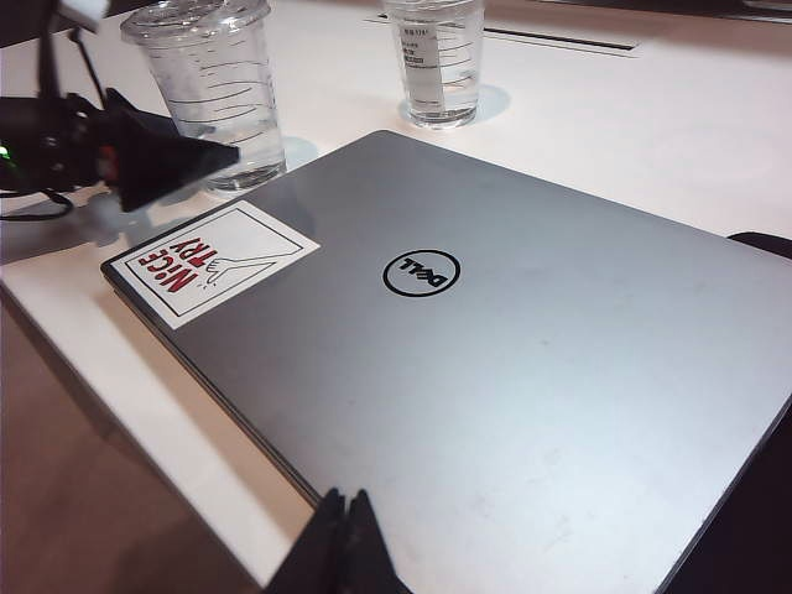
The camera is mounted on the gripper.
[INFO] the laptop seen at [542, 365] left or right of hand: Right.
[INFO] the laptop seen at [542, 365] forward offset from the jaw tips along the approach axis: 121 millimetres.
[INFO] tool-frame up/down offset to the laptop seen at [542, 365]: 64 millimetres down.
